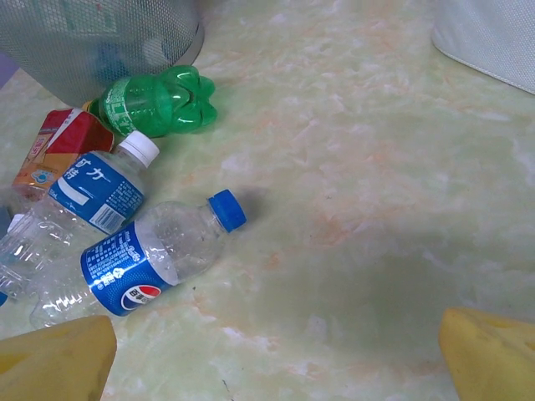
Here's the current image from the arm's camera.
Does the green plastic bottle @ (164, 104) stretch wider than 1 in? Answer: Yep.
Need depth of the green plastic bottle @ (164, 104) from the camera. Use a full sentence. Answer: The green plastic bottle @ (164, 104) is at a depth of 29.5 cm.
